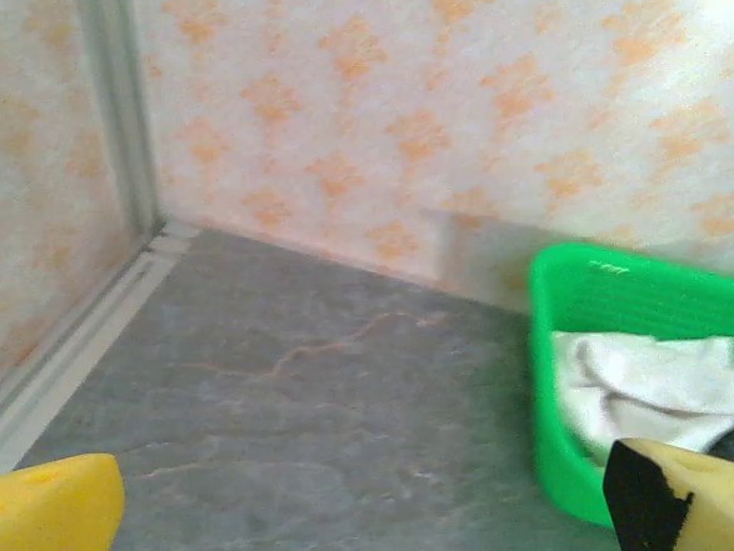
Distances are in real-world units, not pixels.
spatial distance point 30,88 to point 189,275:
209 millimetres
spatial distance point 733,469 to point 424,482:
332 millimetres
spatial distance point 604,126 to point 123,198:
485 millimetres
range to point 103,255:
530 millimetres
